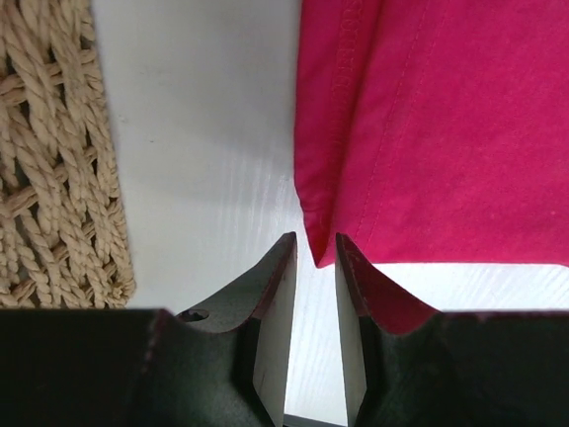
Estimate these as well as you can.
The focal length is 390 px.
Laterally, the woven wicker basket at (64, 254) lies away from the gripper tips by 99 mm to the left.
